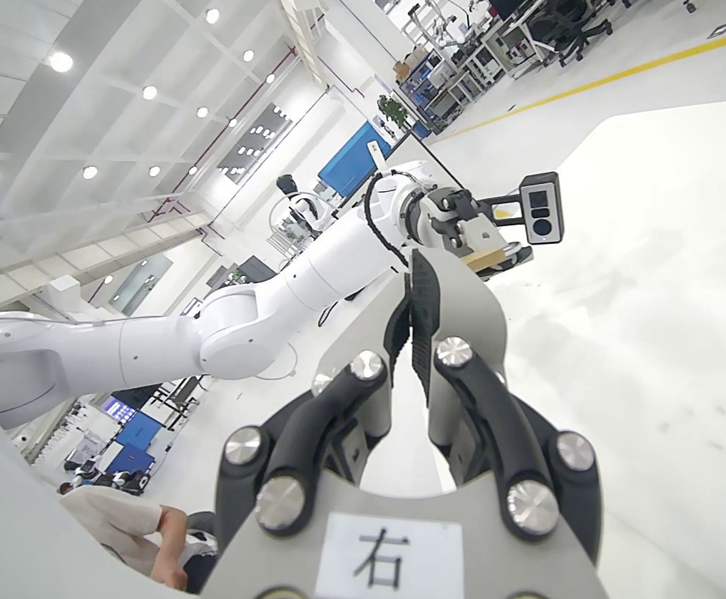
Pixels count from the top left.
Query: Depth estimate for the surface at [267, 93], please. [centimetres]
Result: 553.6 centimetres
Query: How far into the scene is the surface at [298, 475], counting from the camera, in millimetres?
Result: 65 millimetres
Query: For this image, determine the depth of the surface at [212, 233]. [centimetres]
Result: 572.0 centimetres
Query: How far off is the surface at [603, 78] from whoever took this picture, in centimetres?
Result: 227.2 centimetres
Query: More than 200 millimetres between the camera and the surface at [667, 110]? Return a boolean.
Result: True
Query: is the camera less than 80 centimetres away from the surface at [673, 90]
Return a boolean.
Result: False
